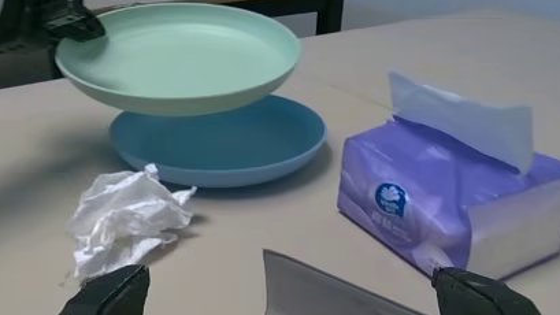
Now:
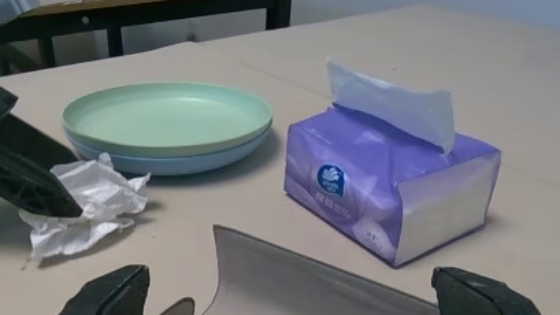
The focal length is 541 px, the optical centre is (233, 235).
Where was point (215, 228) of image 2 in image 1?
[265, 252]
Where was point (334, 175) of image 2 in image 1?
[395, 195]
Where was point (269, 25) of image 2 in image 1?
[319, 29]
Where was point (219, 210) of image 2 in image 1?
[268, 228]
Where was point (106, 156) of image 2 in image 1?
[152, 168]
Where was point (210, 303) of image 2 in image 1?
out of view
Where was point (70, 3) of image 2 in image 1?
[120, 6]
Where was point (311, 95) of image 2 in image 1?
[365, 103]
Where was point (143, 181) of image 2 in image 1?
[188, 194]
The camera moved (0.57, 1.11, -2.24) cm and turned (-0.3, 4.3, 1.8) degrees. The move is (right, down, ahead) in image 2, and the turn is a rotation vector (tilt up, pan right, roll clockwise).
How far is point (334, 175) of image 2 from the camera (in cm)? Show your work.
In image 1: (395, 195)
Lens distortion: small
Without the rotation = (395, 195) rotated by (0.3, -4.3, -1.8) degrees = (350, 189)
Shift in x = 350 − 334 = 16 px
Pixels from centre = 350 − 233 = 117 px
Depth = (focal length × move right − pixels from centre × move ahead) / shift = (541 × 0.57 − 117 × (-2.24)) / 16 = (308.37 − (-262.08)) / 16 = 570.45 / 16 = 35.7 cm
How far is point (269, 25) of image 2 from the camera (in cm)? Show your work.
In image 1: (319, 29)
Lens distortion: small
Without the rotation = (319, 29) rotated by (0.3, -4.3, -1.8) degrees = (271, 26)
Shift in x = 271 − 269 = 2 px, too small to triangulate
Estimated depth ≈ 156.2 cm
